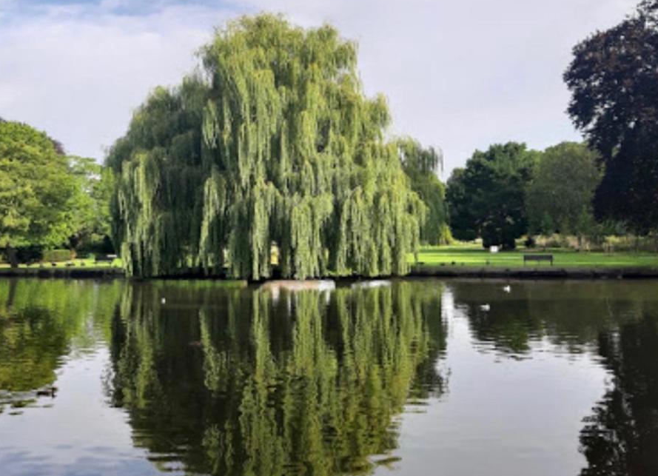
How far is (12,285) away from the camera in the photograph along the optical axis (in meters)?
44.2

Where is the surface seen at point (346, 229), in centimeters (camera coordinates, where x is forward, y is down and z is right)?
(3648, -41, 86)

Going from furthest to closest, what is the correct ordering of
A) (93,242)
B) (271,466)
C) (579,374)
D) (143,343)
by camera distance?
(93,242), (143,343), (579,374), (271,466)

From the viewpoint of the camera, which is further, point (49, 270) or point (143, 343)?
point (49, 270)

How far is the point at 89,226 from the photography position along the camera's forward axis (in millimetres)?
66150

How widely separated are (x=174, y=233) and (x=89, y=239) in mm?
33973

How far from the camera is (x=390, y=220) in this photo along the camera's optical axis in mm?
37529

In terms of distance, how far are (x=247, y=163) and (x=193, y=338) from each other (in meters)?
15.6

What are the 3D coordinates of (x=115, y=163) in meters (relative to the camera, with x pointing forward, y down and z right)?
(42.01, -4.22, -12.18)

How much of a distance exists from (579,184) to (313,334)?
53131mm

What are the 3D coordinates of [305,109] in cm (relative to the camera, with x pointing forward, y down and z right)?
(3608, -625, -116)

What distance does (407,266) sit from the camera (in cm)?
4076

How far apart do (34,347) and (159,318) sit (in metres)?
6.48

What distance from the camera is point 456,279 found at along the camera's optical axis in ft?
149

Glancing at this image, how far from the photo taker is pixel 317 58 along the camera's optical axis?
3808 centimetres

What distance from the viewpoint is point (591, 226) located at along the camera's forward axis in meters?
69.0

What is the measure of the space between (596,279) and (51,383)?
35.2m

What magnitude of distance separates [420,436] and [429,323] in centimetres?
1326

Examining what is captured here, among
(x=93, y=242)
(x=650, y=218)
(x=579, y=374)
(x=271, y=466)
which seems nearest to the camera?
(x=271, y=466)

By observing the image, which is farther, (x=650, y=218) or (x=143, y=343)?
(x=650, y=218)

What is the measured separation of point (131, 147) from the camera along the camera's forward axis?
133ft

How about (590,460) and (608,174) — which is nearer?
(590,460)

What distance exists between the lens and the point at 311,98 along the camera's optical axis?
36056mm
